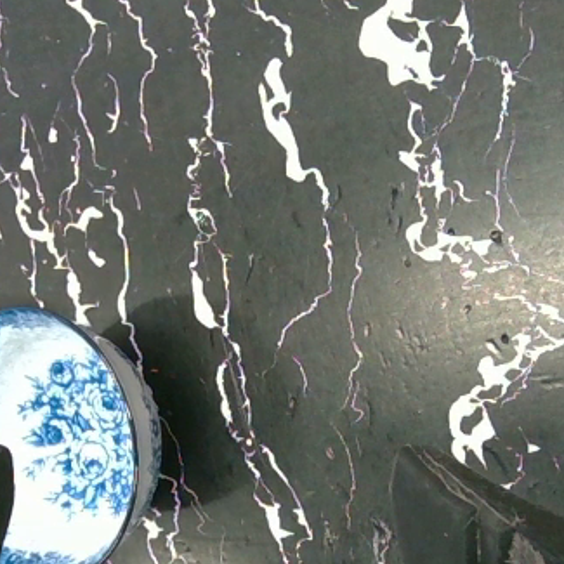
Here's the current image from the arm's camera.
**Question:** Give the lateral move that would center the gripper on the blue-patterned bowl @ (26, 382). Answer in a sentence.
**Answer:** Seen from the wrist camera, the blue-patterned bowl @ (26, 382) is offset from the fingertips by 9.1 centimetres left.

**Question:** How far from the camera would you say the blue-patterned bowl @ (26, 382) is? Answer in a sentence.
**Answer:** The camera depth at the blue-patterned bowl @ (26, 382) is 32.7 centimetres.

